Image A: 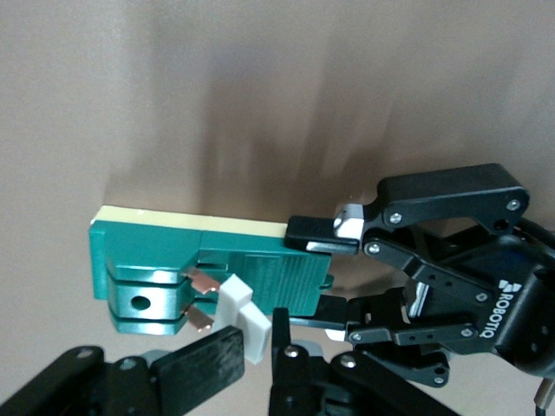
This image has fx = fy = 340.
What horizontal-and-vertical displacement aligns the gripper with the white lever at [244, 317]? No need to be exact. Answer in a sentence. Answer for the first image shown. Getting the TCP in line with the white lever at [244, 317] takes 0 cm left and 2 cm up.
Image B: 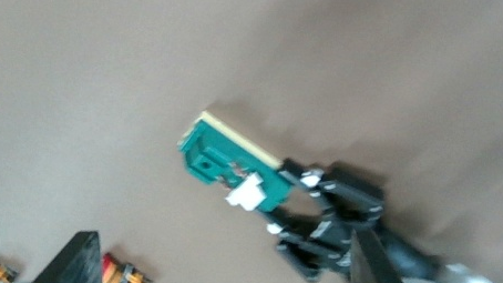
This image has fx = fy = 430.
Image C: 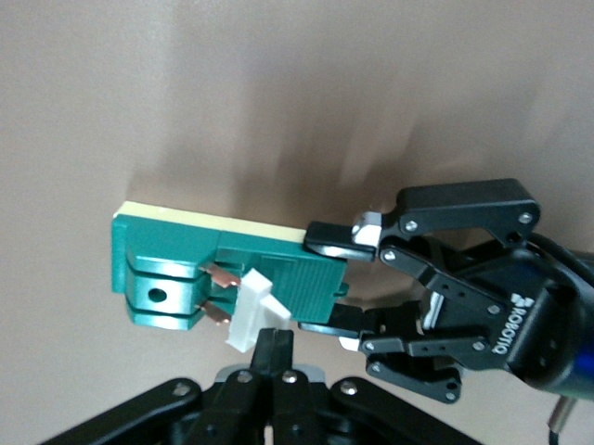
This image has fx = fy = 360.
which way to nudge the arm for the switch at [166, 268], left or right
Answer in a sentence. Compared with the jaws, the switch at [166, 268] is off to the left.
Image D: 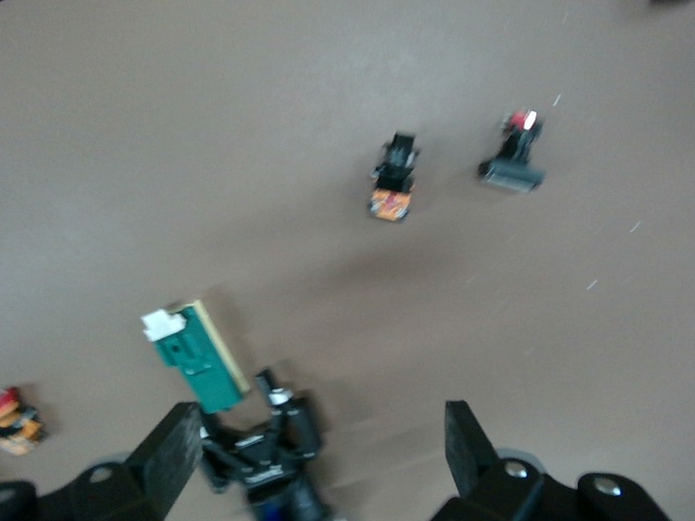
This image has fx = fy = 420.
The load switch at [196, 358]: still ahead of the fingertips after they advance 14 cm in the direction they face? yes
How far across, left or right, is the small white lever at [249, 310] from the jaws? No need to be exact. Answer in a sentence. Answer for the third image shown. The left-right offset of the small white lever at [249, 310] with respect to the end effector is 1 cm left.
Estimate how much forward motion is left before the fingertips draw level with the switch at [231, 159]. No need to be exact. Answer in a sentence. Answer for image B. The forward distance from the fingertips along the approach axis to the switch at [231, 159] is 25 cm.
